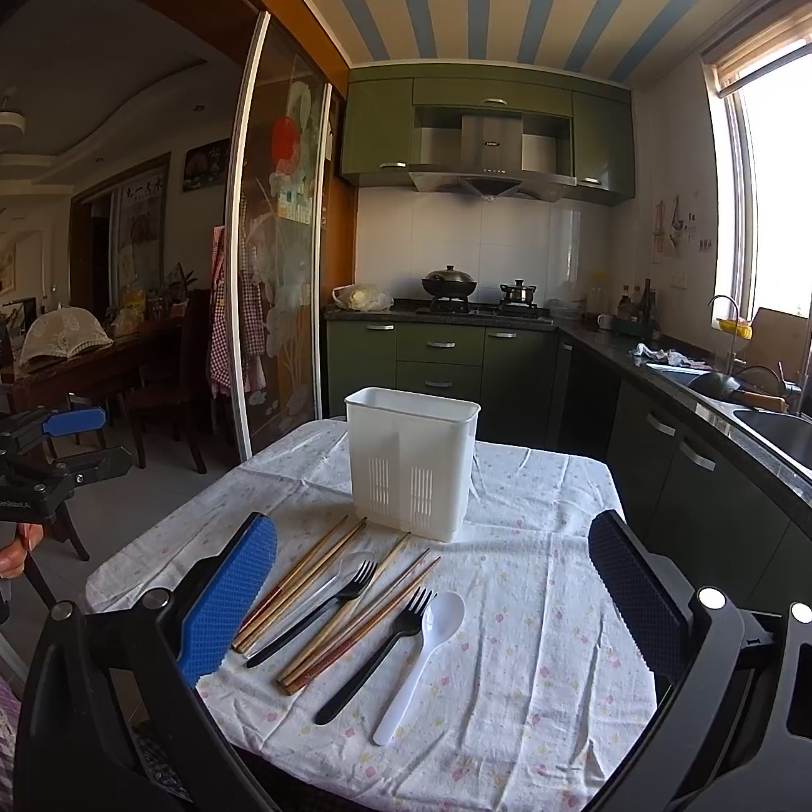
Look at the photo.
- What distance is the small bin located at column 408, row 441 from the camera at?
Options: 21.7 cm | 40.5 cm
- 40.5 cm
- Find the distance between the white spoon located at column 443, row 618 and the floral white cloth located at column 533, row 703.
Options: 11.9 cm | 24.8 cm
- 11.9 cm
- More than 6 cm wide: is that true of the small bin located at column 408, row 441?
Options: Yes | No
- Yes
